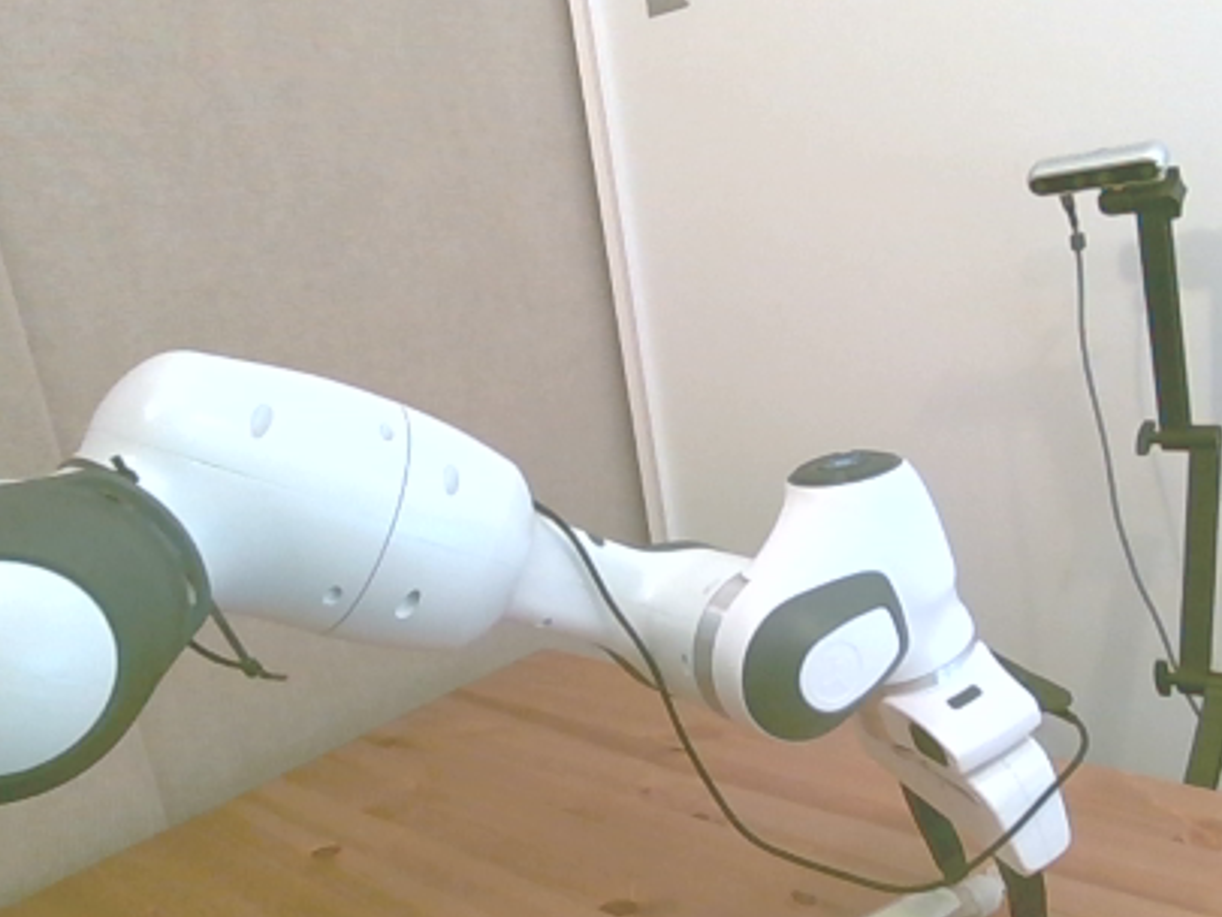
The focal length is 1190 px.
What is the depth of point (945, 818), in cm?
83.6
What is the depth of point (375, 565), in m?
0.50
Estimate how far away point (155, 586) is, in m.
0.41
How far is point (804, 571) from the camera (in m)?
0.65
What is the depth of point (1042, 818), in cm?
68.4
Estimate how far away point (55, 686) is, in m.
0.38
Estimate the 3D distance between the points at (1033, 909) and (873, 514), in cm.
29.2
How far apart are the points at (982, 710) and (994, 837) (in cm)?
8.5
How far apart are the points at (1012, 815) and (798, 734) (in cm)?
13.7
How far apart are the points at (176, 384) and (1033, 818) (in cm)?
50.0
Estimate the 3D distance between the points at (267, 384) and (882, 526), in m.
0.34
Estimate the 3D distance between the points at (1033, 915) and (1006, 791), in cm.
13.6
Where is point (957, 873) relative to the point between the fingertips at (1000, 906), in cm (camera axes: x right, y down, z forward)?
-2.3, -1.3, 3.2
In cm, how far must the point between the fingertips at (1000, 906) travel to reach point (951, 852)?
4.9
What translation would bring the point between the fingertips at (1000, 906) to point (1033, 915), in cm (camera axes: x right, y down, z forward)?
0.8, -1.3, -5.8
